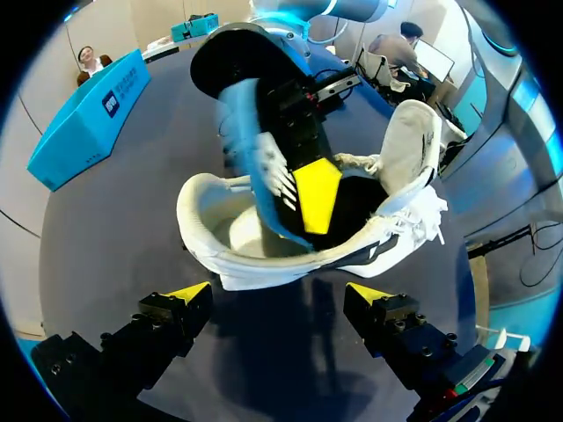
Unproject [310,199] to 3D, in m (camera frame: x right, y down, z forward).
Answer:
(0.017, -0.009, 0.103)

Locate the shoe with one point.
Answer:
(265, 255)

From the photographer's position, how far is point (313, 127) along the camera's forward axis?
0.349 ft

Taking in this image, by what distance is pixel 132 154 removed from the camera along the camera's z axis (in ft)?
0.806

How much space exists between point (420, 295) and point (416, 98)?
2316 millimetres

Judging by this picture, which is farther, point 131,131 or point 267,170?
point 131,131

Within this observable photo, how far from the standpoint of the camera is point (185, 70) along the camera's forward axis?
37.6 cm

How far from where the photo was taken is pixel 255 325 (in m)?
0.168

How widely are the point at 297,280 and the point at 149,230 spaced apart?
194 millimetres

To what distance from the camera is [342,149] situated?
0.264 m

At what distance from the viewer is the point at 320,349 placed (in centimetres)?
15.9

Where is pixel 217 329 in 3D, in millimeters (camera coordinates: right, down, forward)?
(-66, 120, 163)

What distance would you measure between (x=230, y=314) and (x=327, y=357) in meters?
0.117

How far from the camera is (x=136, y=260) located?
182 millimetres

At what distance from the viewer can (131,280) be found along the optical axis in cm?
17.0

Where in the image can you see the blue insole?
[259,158]

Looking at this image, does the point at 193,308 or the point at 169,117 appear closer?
the point at 193,308

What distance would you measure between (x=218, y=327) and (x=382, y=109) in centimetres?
50.0

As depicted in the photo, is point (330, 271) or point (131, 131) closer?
point (330, 271)
